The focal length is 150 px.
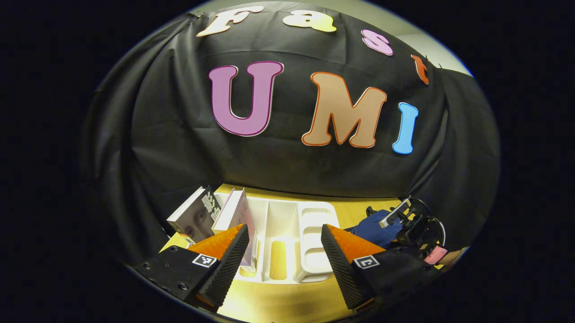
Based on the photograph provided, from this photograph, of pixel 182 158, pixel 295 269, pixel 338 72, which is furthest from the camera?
pixel 182 158

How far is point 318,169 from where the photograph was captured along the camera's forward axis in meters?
0.605

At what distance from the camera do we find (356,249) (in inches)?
3.30

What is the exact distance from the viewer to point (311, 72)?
1.266 ft

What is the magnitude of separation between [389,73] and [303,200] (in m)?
0.805

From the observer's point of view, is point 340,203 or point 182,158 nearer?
point 182,158

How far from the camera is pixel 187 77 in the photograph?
1.182 ft

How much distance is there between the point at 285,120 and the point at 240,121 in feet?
0.521

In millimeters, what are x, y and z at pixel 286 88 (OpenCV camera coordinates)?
(-4, -285, 416)

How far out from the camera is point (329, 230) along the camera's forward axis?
125 millimetres

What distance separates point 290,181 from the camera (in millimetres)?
663

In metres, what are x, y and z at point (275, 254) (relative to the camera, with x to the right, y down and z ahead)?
(-0.040, 0.330, 0.377)

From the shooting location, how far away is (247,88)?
1.321 ft

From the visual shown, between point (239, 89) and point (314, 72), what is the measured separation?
262 millimetres

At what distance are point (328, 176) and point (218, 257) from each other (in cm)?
60.4

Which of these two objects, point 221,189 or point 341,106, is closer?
point 341,106

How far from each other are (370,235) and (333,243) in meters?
0.490

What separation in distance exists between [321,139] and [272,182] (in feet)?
1.069

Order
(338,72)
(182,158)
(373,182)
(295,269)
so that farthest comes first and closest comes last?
1. (373,182)
2. (182,158)
3. (338,72)
4. (295,269)

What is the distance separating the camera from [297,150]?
0.547 metres

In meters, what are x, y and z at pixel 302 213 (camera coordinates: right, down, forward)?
(0.040, 0.147, 0.355)

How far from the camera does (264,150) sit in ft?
1.813

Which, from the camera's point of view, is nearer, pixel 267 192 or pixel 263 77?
pixel 263 77
